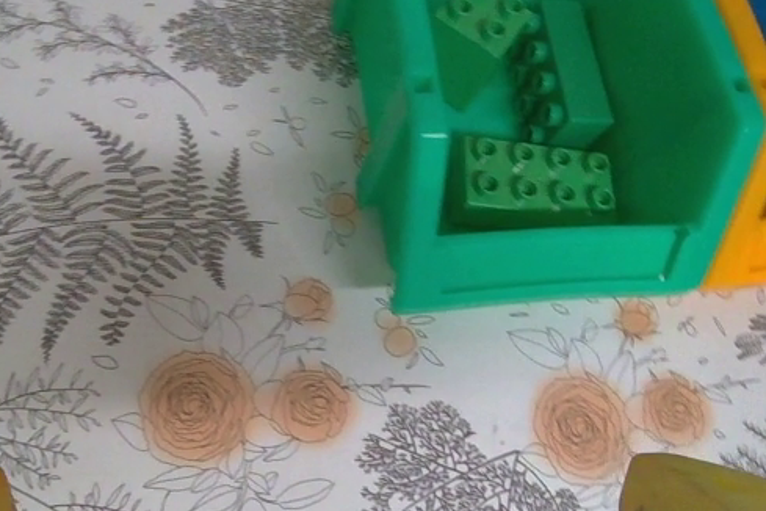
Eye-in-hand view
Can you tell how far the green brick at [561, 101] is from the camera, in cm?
25.1 cm
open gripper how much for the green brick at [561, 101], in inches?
1.4 in
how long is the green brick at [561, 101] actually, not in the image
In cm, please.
5.7 cm
